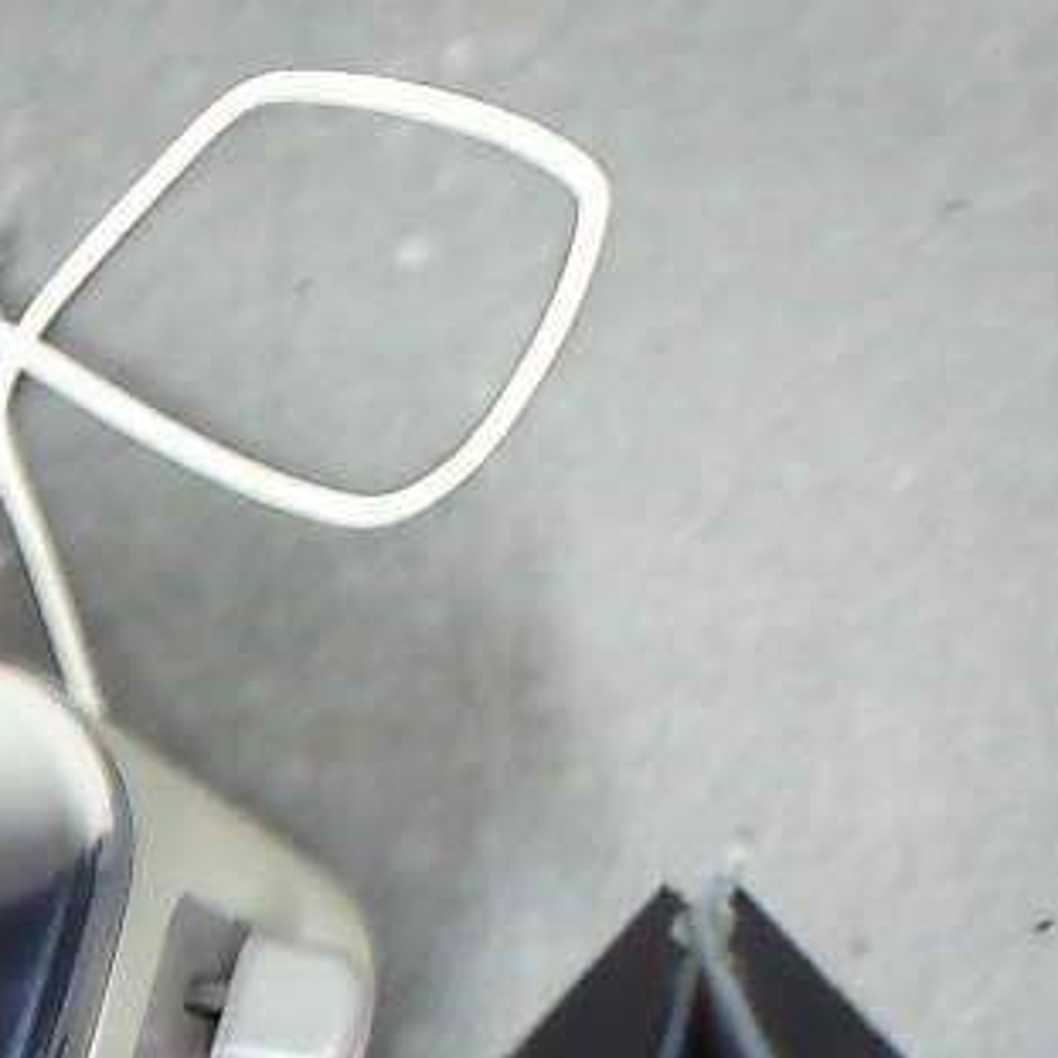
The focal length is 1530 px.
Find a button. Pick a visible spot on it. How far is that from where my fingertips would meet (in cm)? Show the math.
Where the fingertips would meet: pixel (726, 916), depth ≈ 13.4 cm
Button: pixel (297, 998), depth ≈ 30.8 cm
Ahead = object depth - fingertip depth = 30.8 - 13.4 = 17.4 cm
Right of the fingertips ≈ -8.6 cm
Down from the fingertips ≈ 5.0 cm
Straight-line distance = sqrt(ahead^2 + right^2 + down^2) = sqrt(17.4^2 + (-8.6)^2 + 5.0^2) = 20.0 cm
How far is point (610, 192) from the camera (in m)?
0.546
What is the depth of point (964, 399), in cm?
50.4
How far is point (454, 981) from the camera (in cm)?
44.4
